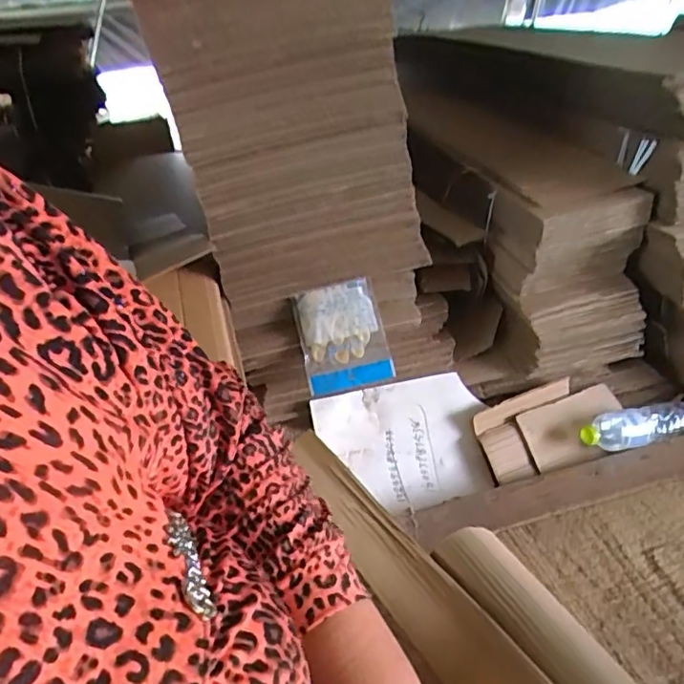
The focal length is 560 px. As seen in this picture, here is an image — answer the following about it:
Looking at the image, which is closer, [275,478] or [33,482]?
[33,482]

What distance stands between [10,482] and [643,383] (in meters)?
1.083

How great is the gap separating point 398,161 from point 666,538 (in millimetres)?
671

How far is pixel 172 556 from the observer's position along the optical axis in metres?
0.186

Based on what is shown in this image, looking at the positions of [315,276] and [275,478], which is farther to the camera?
[315,276]

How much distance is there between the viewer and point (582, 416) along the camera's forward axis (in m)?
1.006

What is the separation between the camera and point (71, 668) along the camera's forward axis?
140 millimetres

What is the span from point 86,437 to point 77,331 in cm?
3.7

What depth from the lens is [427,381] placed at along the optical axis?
991mm

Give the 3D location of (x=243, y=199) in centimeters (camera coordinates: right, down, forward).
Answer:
(-14.4, -20.8, 81.2)

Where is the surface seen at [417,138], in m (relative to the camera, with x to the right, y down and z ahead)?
(0.153, -0.410, 1.125)

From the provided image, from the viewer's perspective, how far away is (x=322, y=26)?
65.7cm

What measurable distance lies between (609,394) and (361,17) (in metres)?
0.765

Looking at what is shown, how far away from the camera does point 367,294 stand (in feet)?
3.018

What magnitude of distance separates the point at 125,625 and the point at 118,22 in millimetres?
2118

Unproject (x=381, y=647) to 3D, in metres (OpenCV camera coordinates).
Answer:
(0.019, 0.149, 0.273)

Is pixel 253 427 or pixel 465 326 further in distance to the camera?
pixel 465 326

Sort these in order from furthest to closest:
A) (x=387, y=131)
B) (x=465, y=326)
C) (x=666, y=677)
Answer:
(x=465, y=326) > (x=387, y=131) > (x=666, y=677)

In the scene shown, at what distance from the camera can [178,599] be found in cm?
17.5

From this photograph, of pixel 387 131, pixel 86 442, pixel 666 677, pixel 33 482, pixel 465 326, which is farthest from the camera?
pixel 465 326

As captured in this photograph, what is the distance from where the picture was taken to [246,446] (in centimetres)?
33.7

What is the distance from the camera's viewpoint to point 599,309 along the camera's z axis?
3.100ft

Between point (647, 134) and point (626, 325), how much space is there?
1.004 feet
